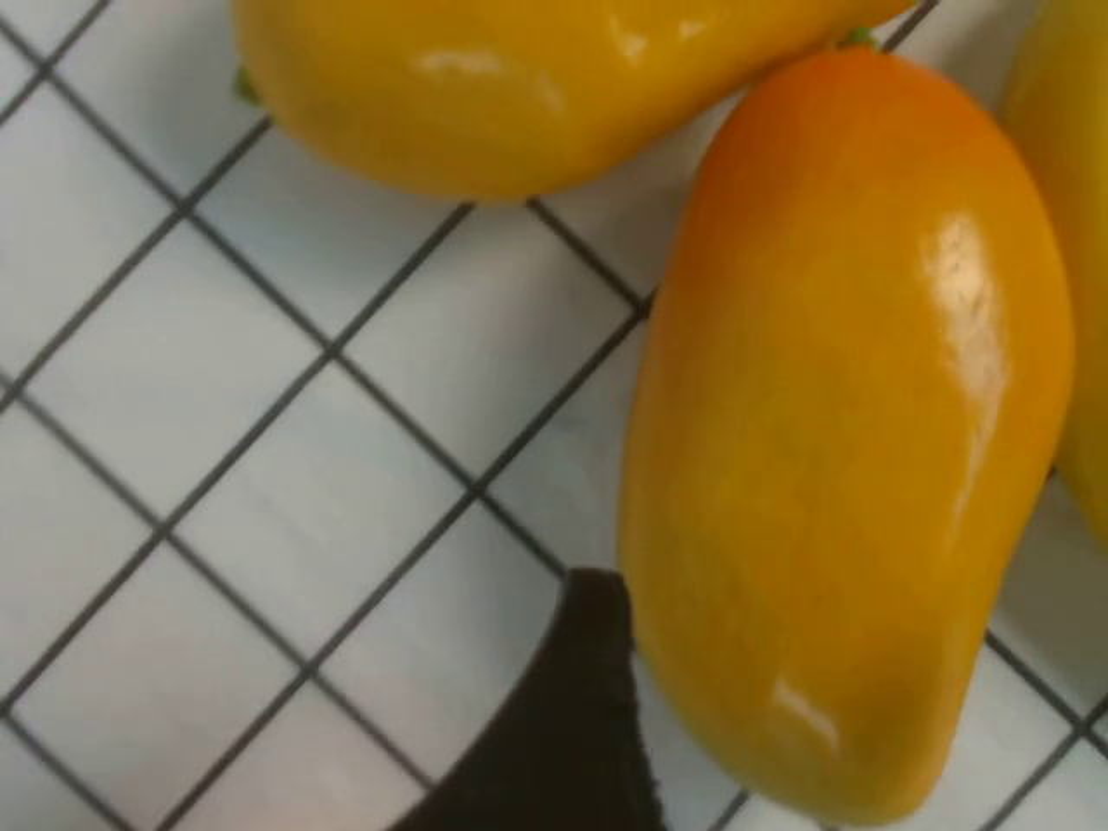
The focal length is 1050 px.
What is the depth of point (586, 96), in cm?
17.2
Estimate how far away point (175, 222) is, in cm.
21.8
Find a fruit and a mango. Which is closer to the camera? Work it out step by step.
Fruit: at (852, 399), depth ≈ 15.7 cm
Mango: at (1056, 104), depth ≈ 18.1 cm
Compare the depths: 15.7 < 18.1
Answer: fruit
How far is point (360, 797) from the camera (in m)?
0.218
